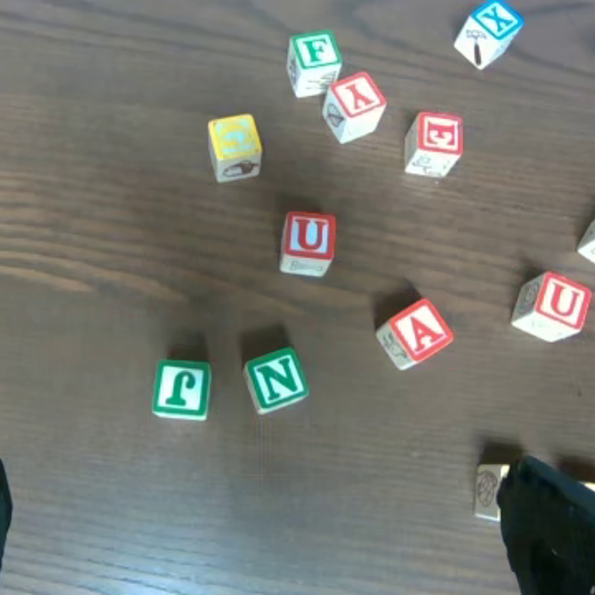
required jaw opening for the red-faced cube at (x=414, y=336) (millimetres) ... 39
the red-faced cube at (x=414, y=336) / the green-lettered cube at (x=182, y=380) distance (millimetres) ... 137
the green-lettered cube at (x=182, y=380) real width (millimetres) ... 30
